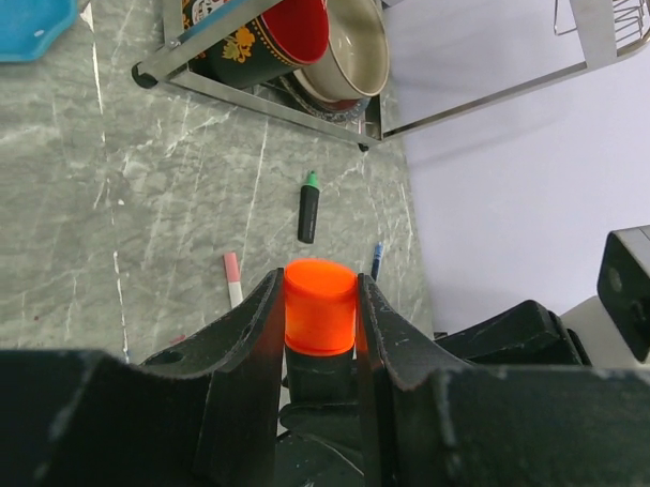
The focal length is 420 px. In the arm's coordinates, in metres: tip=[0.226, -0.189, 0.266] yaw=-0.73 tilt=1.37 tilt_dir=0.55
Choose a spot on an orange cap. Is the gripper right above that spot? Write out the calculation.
Orange cap: pixel (319, 286)
Where the gripper would land: (324, 282)
Offset right in the image: about -0.004 m
Offset up in the image: about -0.002 m
Image right, in the arm's axes = (cos(yaw), sin(yaw)) = (cos(-0.73), sin(-0.73)) = (0.745, -0.667)
Image up, in the arm's axes = (-sin(yaw), cos(yaw)) = (0.667, 0.745)
Move = offset right * image right + offset up * image up = -0.004 * (0.745, -0.667) + (-0.002) * (0.667, 0.745) = (-0.004, 0.001) m
Goal = tip + move = (0.226, -0.189) + (-0.004, 0.001) = (0.222, -0.188) m
Distance to move = sqrt((-0.004)^2 + 0.001^2) = 0.004 m
Lined up (within 0.02 m)? 0.004 < 0.02, so yes
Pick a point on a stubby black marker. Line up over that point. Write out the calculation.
Stubby black marker: pixel (311, 189)
Where the gripper would land: (324, 282)
Offset right in the image: about 0.267 m (measured parallel to the ground, though from here the point appears left of the landing spot)
Offset up in the image: about 0.203 m
Image right, in the arm's axes = (cos(yaw), sin(yaw)) = (cos(-0.73), sin(-0.73)) = (0.745, -0.667)
Image up, in the arm's axes = (-sin(yaw), cos(yaw)) = (0.667, 0.745)
Move = offset right * image right + offset up * image up = 0.267 * (0.745, -0.667) + 0.203 * (0.667, 0.745) = (0.334, -0.027) m
Goal = tip + move = (0.226, -0.189) + (0.334, -0.027) = (0.560, -0.216) m
Distance to move = sqrt(0.334^2 + (-0.027)^2) = 0.335 m
Already lined up (within 0.02 m)? 0.335 >= 0.02, so no
